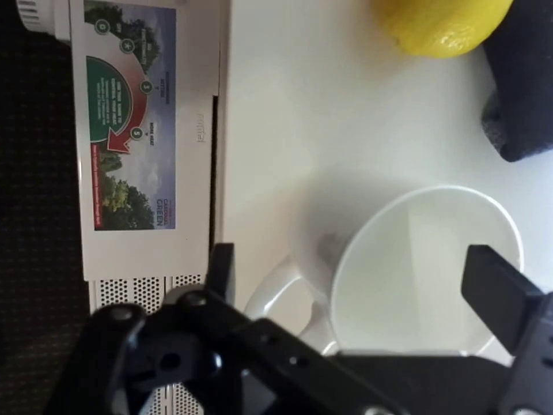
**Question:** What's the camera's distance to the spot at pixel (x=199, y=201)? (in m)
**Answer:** 0.413 m

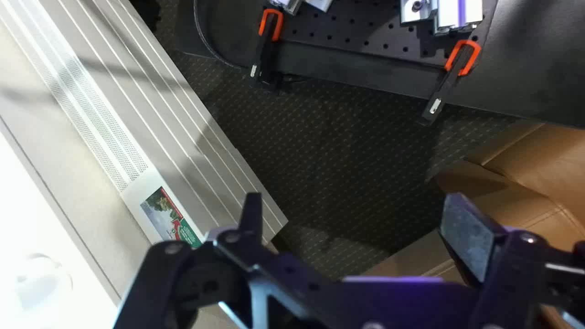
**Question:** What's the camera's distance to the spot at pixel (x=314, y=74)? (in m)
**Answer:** 0.489 m

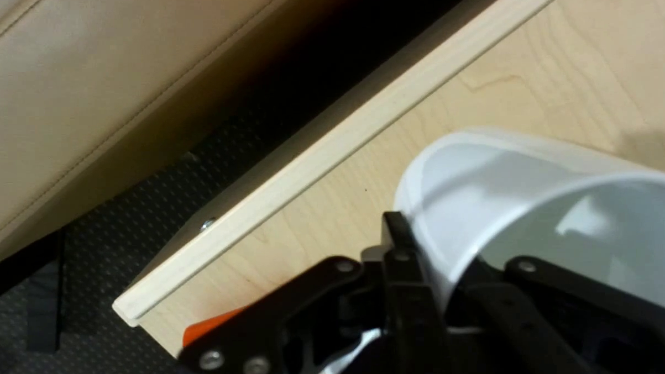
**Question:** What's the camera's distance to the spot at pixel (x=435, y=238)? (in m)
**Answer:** 0.138 m

